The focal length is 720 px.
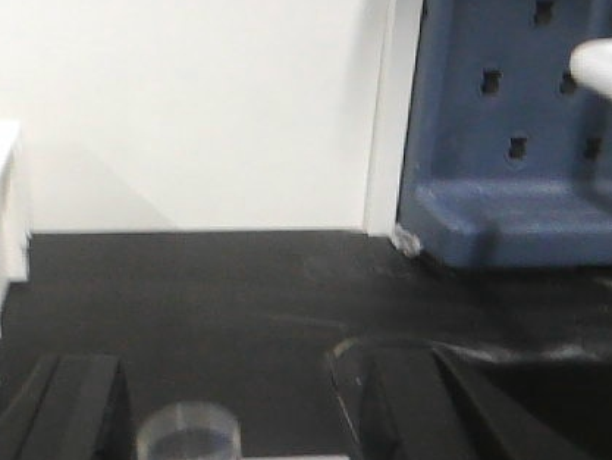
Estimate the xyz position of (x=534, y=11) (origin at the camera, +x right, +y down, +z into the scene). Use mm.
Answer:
(180, -174, 594)

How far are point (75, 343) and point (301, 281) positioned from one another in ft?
0.597

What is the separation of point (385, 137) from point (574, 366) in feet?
0.790

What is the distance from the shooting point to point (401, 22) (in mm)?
598

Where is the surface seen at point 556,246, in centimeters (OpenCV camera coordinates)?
(19.2, 1.2, 58.3)

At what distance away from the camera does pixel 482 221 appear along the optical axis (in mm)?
580

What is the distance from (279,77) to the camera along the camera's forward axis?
60.8cm

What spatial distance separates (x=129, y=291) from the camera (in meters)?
0.537

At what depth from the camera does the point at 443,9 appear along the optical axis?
1.906 feet

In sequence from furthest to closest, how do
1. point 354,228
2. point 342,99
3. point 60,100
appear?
point 354,228
point 342,99
point 60,100

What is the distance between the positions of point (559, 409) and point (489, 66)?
0.271m

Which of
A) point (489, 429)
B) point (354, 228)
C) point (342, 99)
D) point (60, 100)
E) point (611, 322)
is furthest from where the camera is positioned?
point (354, 228)

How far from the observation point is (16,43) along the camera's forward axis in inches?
21.98

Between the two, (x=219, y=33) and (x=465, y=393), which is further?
(x=219, y=33)

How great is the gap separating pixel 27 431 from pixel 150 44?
52.5cm

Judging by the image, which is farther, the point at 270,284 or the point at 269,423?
the point at 270,284

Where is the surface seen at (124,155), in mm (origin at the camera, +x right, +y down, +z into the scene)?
(-155, -64, 610)

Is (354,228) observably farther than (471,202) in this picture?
Yes

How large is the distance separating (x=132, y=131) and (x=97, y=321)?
181 millimetres

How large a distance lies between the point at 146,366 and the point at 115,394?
0.362 meters

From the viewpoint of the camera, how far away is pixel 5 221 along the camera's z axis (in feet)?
1.601

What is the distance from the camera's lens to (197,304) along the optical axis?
0.527m

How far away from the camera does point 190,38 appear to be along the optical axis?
58.2 centimetres
